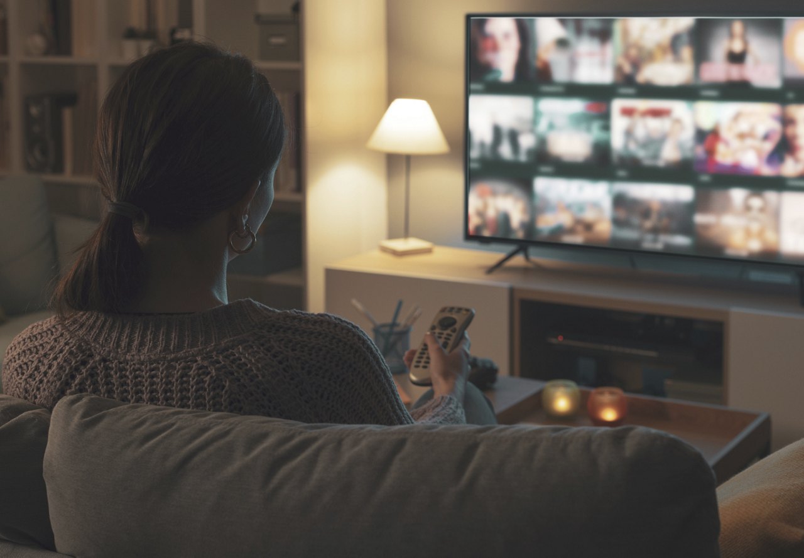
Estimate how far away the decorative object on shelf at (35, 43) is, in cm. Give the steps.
Endpoints: (36, 31), (36, 56)
Real size ≈ 10.2 cm
Apparent size = 56 - 31 = 25 px
Focal length ≈ 1040 px
Distance from the camera = focal length · real size / apparent size = 1040 · 10.2 / 25 = 424.3 cm
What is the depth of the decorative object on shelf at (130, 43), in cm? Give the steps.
Endpoints: (130, 26), (130, 60)
Real size ≈ 13.5 cm
Apparent size = 60 - 26 = 34 px
Distance from the camera = focal length · real size / apparent size = 1040 · 13.5 / 34 = 412.9 cm
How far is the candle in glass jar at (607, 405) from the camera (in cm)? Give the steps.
Endpoints: (587, 405), (627, 405)
Real size ≈ 8.9 cm
Apparent size = 627 - 587 = 40 px
Distance from the camera = focal length · real size / apparent size = 1040 · 8.9 / 40 = 231.4 cm
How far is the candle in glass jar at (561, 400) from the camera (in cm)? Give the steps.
Endpoints: (541, 398), (581, 398)
Real size ≈ 9.0 cm
Apparent size = 581 - 541 = 40 px
Distance from the camera = focal length · real size / apparent size = 1040 · 9.0 / 40 = 234.0 cm
